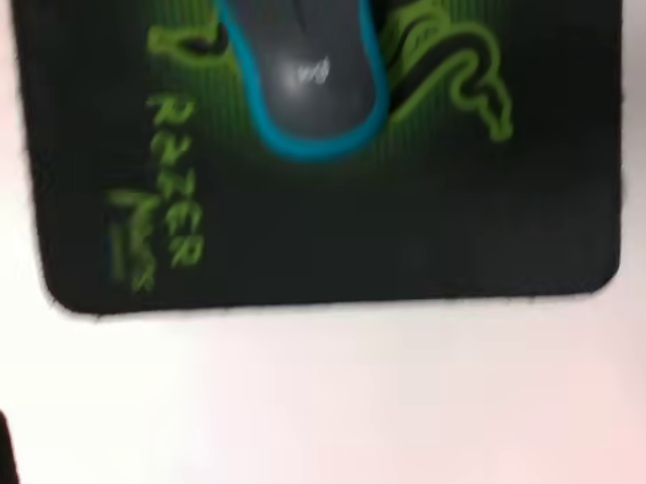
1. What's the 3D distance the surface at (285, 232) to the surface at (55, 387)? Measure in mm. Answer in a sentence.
The straight-line distance between the surface at (285, 232) and the surface at (55, 387) is 122 mm.
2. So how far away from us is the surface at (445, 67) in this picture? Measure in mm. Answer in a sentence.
From the viewpoint of this photo, the surface at (445, 67) is 340 mm away.
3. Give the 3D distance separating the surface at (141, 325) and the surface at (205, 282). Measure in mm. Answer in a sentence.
In the real scene, the surface at (141, 325) and the surface at (205, 282) are separated by 34 mm, point to point.
